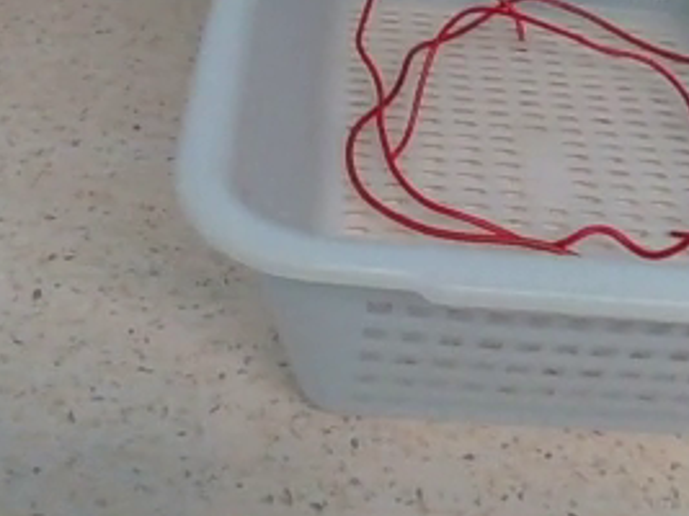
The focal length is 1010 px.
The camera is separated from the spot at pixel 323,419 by 32.8 cm.
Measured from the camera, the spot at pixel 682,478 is 32.2 cm away.
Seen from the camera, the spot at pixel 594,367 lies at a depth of 28.0 cm.
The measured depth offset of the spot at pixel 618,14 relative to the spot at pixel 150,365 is 18.1 cm.
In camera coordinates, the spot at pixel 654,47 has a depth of 49.6 cm.
